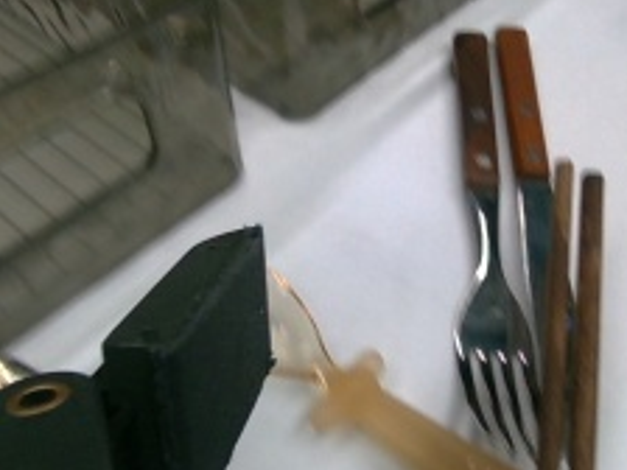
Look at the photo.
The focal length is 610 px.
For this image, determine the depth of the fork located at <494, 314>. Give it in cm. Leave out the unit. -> 19
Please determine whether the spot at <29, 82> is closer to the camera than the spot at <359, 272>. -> Yep.
